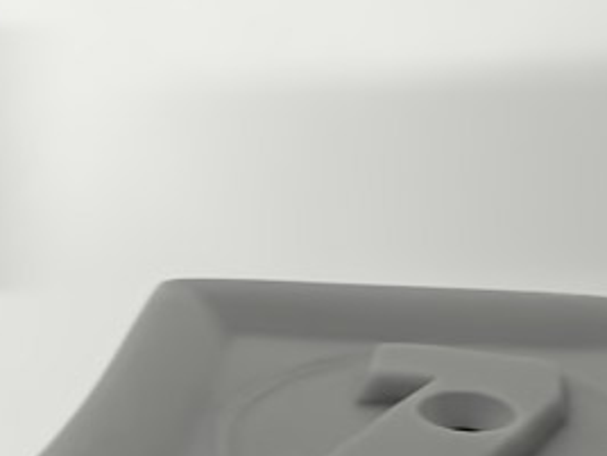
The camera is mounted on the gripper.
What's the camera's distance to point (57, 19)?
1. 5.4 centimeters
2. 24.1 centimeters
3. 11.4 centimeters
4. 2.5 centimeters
2
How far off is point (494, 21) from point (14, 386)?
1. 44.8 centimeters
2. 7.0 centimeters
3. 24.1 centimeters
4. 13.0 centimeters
4
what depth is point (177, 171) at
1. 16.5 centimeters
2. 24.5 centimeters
2
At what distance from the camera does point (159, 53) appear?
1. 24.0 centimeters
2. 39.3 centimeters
1
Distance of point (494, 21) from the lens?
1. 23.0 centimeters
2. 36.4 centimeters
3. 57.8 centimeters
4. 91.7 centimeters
1
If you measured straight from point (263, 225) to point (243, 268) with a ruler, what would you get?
1.0 centimeters.
